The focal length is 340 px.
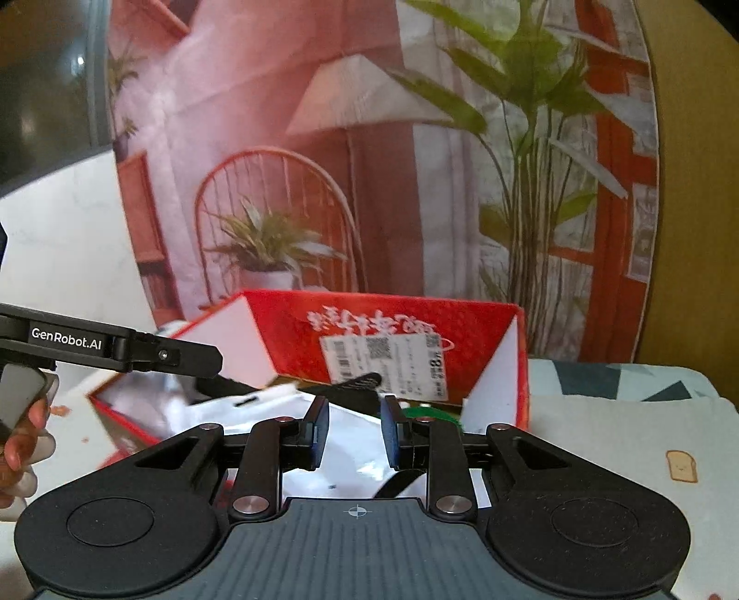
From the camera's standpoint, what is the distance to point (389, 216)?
55.2 centimetres

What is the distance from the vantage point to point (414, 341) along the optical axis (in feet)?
1.082

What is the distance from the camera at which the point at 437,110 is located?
1.432 feet

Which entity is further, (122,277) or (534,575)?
(122,277)

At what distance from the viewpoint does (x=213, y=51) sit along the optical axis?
0.506 meters

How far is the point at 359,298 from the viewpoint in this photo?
336 millimetres

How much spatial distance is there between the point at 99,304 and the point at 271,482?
1327 millimetres

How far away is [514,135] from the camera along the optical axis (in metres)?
0.411

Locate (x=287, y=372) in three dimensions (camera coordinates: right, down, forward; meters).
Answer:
(-0.085, 0.059, 0.421)

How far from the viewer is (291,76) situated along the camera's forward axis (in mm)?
485

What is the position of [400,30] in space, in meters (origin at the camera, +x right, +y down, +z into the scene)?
(0.066, -0.446, 0.385)

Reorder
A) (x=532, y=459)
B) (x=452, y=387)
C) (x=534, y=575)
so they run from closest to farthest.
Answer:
1. (x=534, y=575)
2. (x=532, y=459)
3. (x=452, y=387)

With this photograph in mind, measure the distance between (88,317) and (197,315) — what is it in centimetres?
56.6

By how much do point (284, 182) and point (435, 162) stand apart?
27.6 cm

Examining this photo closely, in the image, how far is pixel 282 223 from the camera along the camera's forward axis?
2.086 feet

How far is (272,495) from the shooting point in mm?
61

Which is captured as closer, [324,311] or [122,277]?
[324,311]

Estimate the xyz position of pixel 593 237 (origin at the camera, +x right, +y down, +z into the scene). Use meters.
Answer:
(0.354, -0.131, 0.422)

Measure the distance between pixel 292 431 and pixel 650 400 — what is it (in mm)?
433

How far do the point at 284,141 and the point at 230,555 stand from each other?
2.081ft

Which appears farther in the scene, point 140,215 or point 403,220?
point 140,215

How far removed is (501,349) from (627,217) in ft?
1.128

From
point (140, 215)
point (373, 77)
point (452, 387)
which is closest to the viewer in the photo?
point (452, 387)
